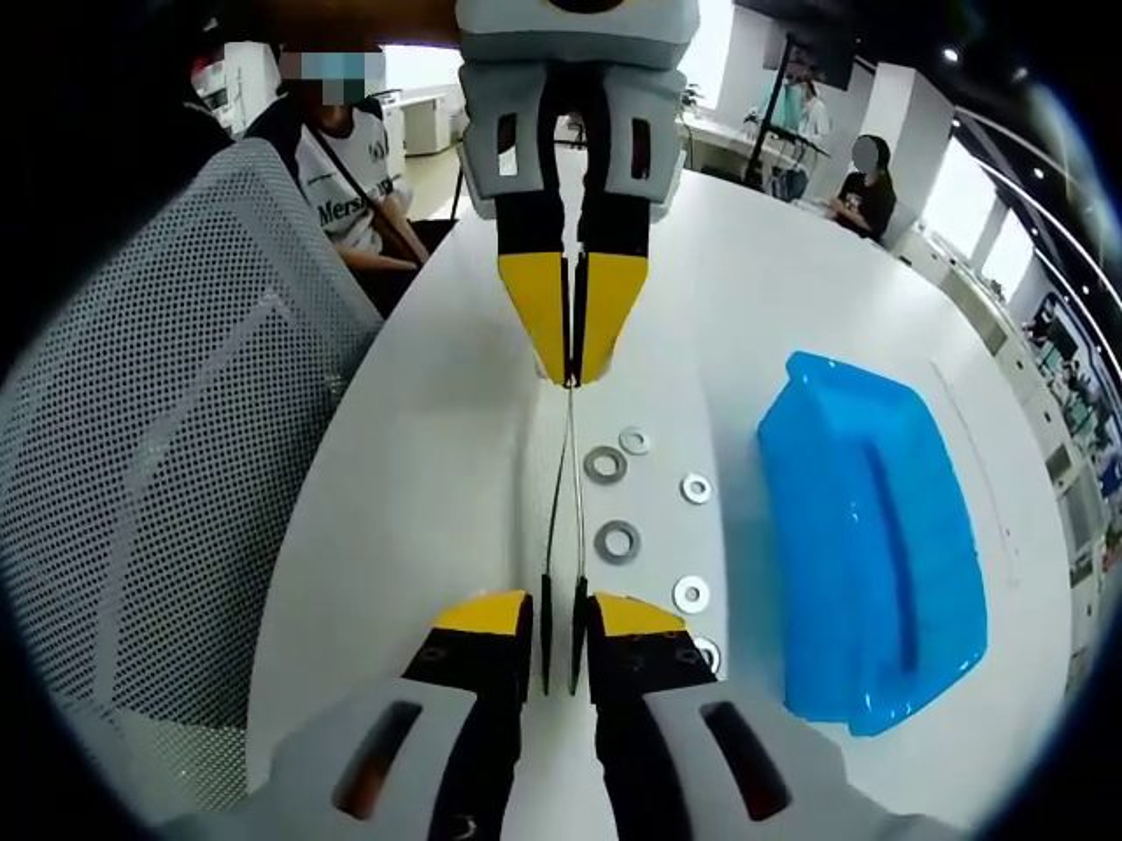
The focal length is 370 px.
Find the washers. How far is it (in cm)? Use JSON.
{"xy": [616, 540], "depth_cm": 14.6}
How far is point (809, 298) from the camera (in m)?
0.293
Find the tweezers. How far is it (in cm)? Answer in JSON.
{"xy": [577, 498], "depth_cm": 15.6}
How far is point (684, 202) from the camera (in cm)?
40.5
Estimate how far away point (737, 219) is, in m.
0.397
